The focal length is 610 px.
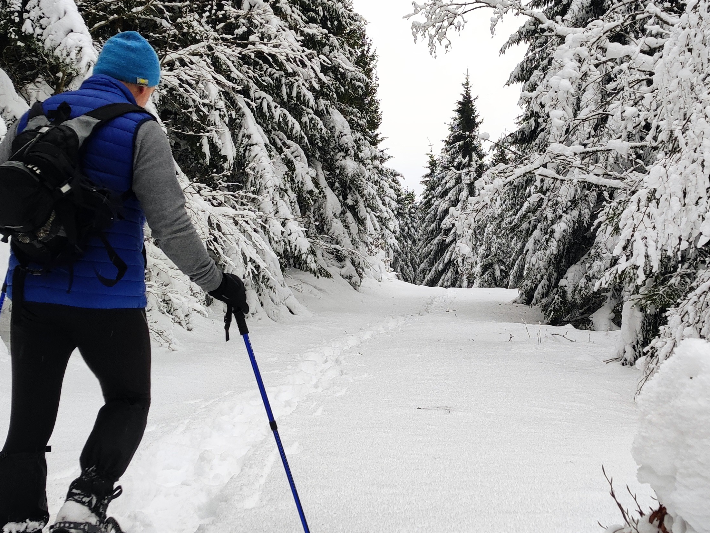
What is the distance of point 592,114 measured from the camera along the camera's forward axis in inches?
238

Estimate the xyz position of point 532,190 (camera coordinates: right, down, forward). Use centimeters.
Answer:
(309, -130, 1017)

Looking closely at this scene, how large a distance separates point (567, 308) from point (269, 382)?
785cm

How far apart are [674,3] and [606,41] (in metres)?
3.28

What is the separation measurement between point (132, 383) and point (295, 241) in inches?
302

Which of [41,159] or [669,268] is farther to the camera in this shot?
[669,268]

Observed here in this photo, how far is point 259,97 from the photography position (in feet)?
36.2

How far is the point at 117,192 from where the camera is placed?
89.9 inches

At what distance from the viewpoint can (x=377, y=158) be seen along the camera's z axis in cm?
2065

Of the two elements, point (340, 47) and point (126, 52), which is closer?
point (126, 52)

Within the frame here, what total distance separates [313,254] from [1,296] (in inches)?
399

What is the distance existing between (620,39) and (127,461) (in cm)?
956

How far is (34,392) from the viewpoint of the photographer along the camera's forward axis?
91.3 inches

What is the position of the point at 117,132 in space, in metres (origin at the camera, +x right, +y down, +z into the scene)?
(-0.80, -0.47, 2.29)

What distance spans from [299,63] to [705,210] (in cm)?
884

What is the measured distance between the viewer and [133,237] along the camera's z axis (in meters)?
2.37

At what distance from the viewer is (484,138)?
7.14 meters

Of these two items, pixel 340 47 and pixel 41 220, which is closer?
pixel 41 220

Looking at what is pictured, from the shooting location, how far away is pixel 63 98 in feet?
7.94

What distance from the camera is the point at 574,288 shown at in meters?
11.1

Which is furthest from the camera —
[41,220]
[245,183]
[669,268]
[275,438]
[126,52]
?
[245,183]

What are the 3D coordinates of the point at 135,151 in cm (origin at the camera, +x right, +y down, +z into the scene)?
(-75, -40, 229)

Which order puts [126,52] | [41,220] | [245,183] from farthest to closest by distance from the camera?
[245,183]
[126,52]
[41,220]
